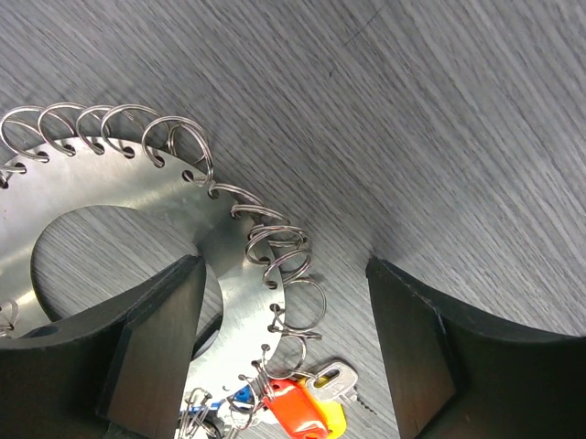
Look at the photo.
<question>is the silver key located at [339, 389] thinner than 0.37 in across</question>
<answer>nope</answer>
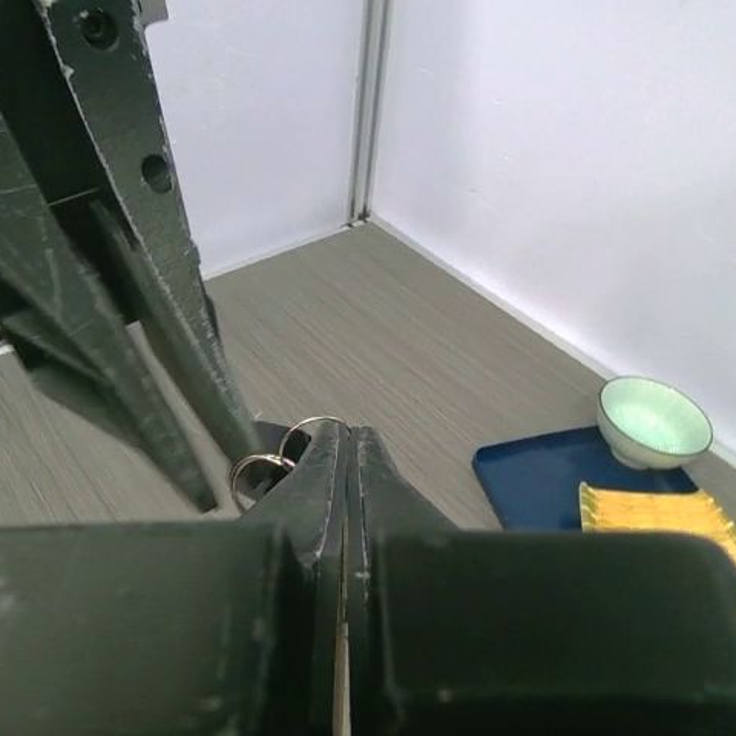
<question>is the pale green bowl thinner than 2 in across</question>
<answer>nope</answer>
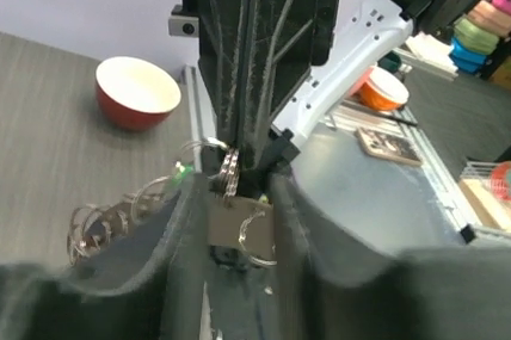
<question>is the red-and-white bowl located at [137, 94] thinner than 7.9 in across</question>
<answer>yep</answer>
